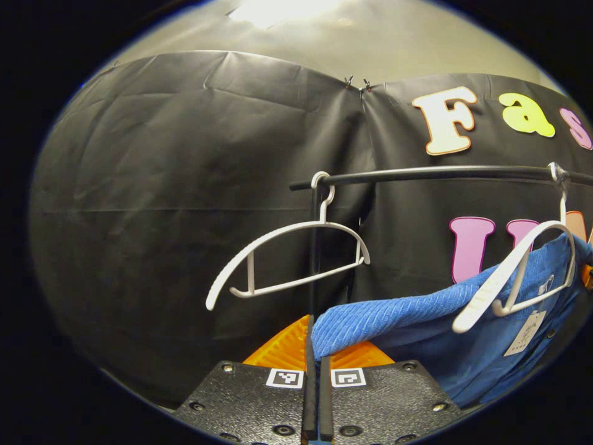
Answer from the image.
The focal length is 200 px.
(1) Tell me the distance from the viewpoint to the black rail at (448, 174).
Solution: ~0.182 m.
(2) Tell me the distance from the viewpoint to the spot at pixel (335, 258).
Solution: ~0.660 m.
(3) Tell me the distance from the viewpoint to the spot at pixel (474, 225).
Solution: ~0.436 m.
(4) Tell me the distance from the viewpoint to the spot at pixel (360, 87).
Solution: ~0.837 m.
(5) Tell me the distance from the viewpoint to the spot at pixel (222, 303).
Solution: ~0.395 m.
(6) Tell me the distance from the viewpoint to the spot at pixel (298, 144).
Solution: ~0.560 m.
